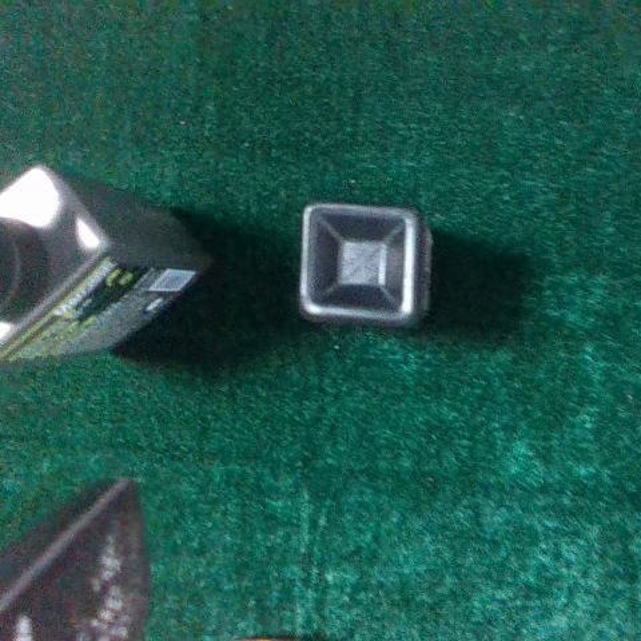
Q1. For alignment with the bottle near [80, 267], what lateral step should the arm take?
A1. left 109 mm

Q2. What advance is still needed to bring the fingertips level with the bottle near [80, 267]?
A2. 137 mm

